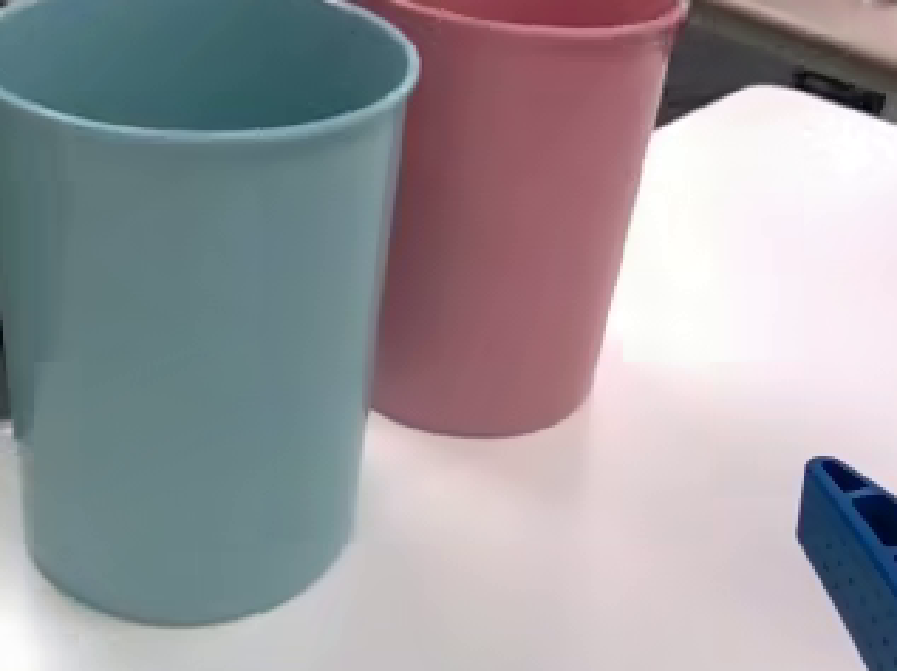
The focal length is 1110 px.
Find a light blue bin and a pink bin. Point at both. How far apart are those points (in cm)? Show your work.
Light blue bin: at (191, 242), depth ≈ 35.8 cm
Pink bin: at (536, 103), depth ≈ 47.8 cm
Difference in the image plane ≈ 13.8 cm
Depth difference = 47.8 − 35.8 = 12.0 cm
Straight-line distance = √(difference in the image plane² + depth difference²) = √(13.8² + 12.0²) = 18.3 cm
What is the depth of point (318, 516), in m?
0.457
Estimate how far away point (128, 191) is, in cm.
35.0
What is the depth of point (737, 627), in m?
0.470
